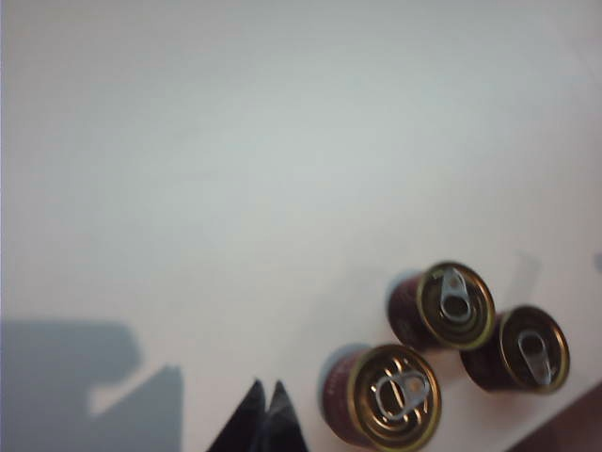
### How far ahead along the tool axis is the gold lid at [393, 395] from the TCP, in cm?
8.7cm along the approach axis.

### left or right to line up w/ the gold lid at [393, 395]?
That's right.

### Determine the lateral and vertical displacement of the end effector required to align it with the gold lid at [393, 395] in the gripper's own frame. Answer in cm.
Go 5.2cm to the right and 10.4cm down.

